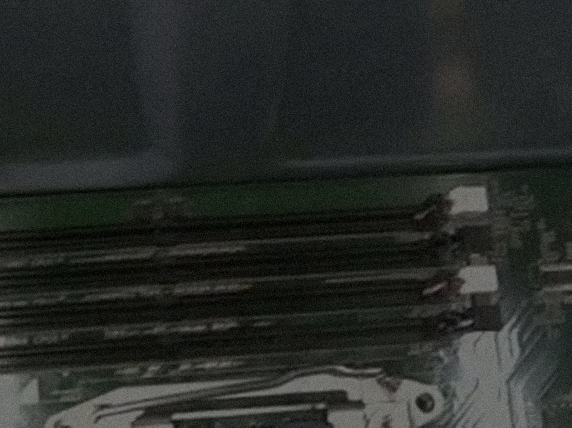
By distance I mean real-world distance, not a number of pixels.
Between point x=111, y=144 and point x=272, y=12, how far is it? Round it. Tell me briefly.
Looks like 7 cm.
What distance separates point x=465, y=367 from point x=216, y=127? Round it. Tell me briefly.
Around 9 cm, point to point.
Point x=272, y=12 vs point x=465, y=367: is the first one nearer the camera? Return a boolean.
true
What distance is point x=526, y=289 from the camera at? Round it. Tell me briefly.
Its depth is about 22 cm.
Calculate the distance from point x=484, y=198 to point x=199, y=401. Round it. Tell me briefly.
It comes to 9 cm.
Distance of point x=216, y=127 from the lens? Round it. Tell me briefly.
About 18 cm.
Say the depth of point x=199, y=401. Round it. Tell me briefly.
Depth: 19 cm.
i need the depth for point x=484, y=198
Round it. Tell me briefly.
It's 20 cm away.
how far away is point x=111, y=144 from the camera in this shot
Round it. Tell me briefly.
19 cm.
